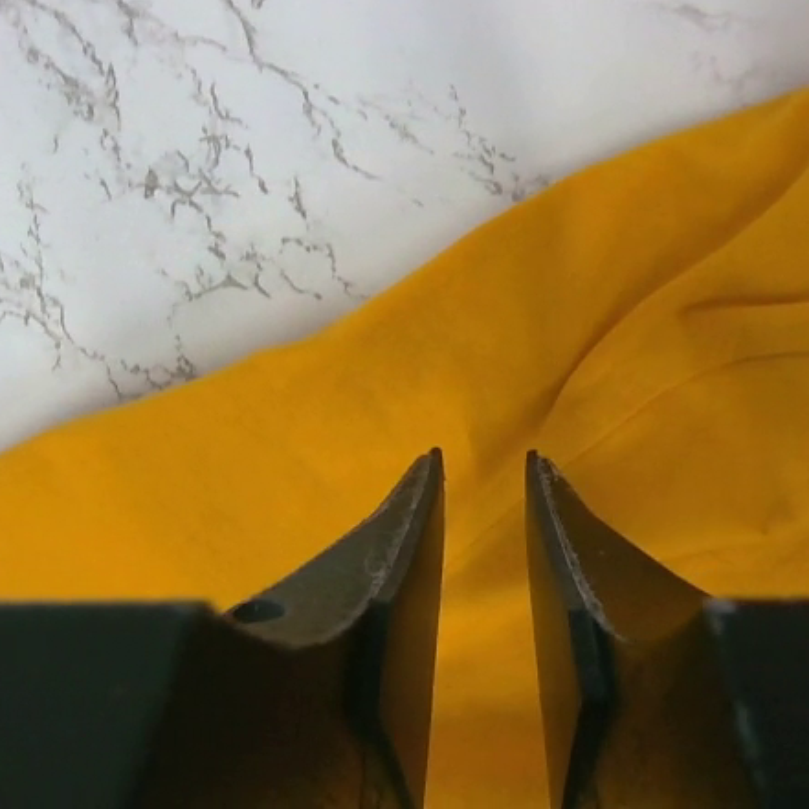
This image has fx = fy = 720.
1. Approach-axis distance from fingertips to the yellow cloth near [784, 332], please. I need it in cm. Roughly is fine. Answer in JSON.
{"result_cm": 3}
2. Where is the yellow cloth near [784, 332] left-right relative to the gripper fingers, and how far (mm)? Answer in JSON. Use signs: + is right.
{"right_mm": 69}
